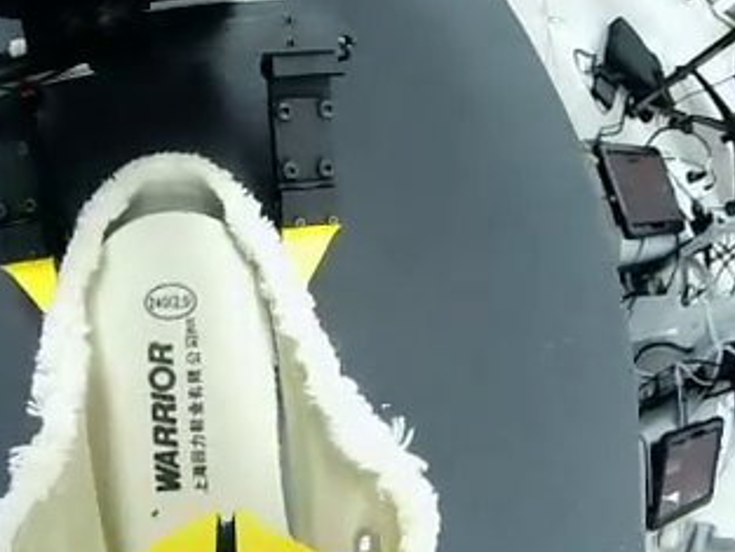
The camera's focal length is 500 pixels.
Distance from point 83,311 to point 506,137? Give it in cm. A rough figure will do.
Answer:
23 centimeters or so.
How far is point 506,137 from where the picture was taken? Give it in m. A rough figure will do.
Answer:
Approximately 0.26 meters.
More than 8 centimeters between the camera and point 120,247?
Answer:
yes
